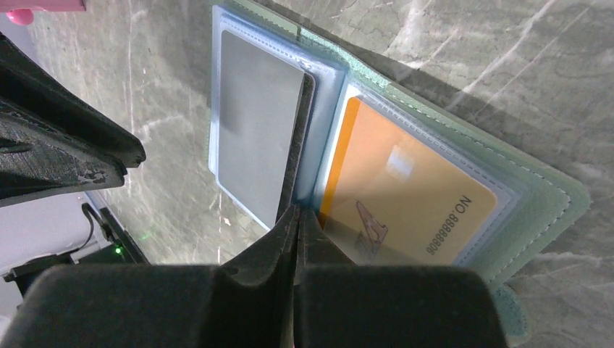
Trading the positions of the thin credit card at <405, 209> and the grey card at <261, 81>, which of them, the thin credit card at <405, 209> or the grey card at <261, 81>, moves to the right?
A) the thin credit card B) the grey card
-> B) the grey card
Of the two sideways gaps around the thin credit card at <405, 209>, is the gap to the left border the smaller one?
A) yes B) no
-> B) no
